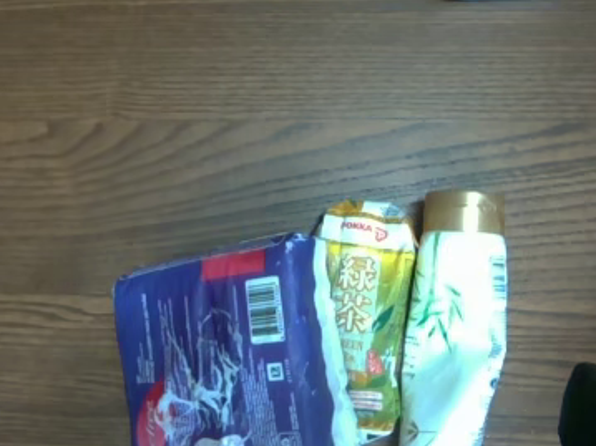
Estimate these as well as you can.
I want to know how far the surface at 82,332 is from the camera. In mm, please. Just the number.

359

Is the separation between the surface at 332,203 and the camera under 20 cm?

No

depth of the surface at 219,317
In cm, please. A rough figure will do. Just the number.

28

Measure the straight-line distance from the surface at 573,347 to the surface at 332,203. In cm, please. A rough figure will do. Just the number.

18

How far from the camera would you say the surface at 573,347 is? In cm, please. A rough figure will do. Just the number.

36

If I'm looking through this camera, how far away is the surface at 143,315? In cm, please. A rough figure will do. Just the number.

30

